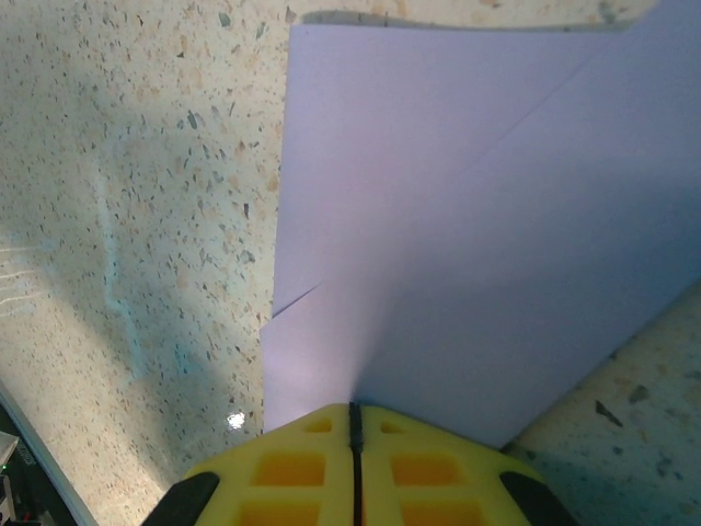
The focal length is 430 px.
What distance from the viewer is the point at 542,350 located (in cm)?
6.5

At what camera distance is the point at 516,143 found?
61 mm

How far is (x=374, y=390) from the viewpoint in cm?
8.8

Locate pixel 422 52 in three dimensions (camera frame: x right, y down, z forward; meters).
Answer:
(0.011, -0.034, 0.067)

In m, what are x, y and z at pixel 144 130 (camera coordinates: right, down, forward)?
(-0.062, -0.041, 0.128)

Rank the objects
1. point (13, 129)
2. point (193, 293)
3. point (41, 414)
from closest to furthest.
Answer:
point (193, 293) < point (13, 129) < point (41, 414)

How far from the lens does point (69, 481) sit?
29.7cm

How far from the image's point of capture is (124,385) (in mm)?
186

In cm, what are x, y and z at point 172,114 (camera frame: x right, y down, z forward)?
(-4.9, -4.2, 11.6)

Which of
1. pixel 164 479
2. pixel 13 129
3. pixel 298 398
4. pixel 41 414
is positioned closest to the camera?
pixel 298 398

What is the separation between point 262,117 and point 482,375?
0.07 metres

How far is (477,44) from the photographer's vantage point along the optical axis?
61 millimetres

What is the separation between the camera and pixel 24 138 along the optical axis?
0.20m

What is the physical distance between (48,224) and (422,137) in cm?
20.8

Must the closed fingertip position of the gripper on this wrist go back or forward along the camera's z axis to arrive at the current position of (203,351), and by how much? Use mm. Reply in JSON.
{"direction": "forward", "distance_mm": 40}

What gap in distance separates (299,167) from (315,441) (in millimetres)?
53

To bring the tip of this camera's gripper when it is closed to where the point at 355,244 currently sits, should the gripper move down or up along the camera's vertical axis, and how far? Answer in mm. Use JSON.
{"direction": "up", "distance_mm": 39}

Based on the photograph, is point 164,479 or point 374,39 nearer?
point 374,39

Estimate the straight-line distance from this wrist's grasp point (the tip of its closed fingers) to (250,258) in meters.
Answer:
0.05

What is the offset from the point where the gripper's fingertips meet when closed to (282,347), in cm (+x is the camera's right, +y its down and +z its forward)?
(-1.8, -1.5, 1.1)

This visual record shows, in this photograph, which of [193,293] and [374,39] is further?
[193,293]

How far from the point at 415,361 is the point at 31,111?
206 mm

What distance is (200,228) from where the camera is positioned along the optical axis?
119mm

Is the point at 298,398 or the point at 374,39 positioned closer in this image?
the point at 374,39

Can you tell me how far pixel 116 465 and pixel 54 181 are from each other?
0.473 ft

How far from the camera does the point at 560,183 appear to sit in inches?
2.32

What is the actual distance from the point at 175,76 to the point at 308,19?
4.9 cm
